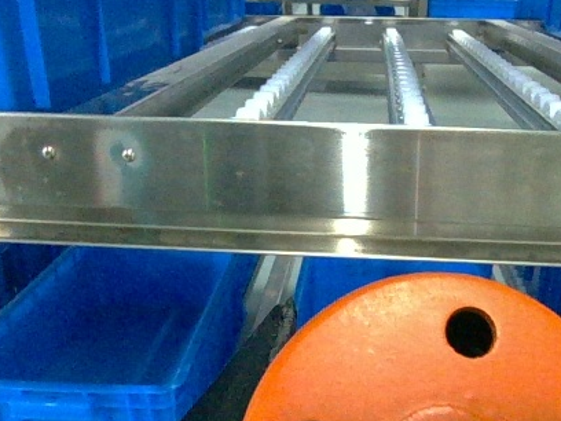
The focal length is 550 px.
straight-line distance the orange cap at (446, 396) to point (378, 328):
11 millimeters
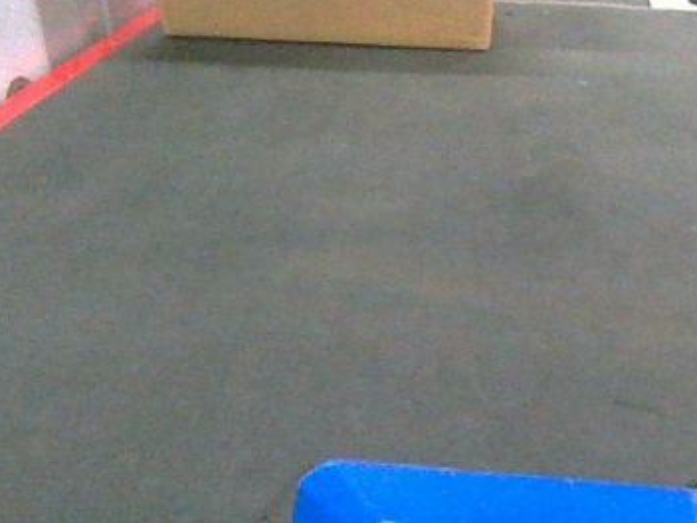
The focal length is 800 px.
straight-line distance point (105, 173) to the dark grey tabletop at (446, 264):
347 millimeters
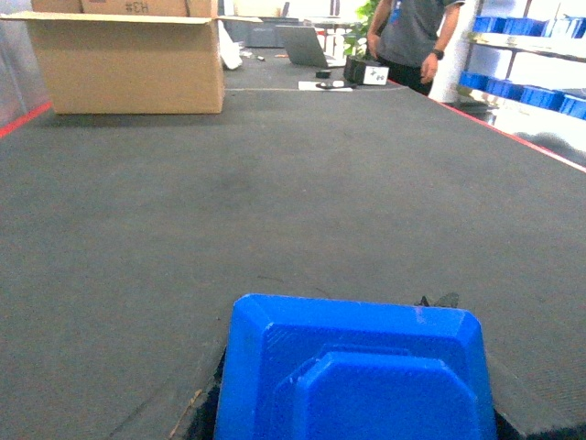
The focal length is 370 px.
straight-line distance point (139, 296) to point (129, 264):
68 millimeters
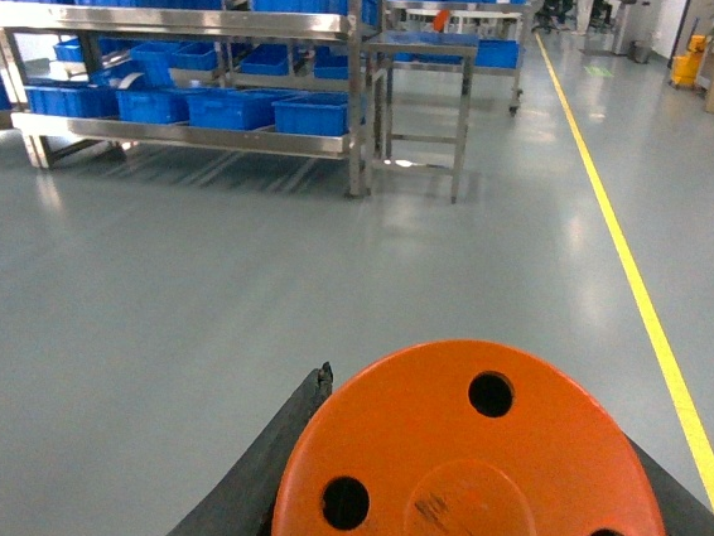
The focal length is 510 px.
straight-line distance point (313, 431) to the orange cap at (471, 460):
21 millimeters
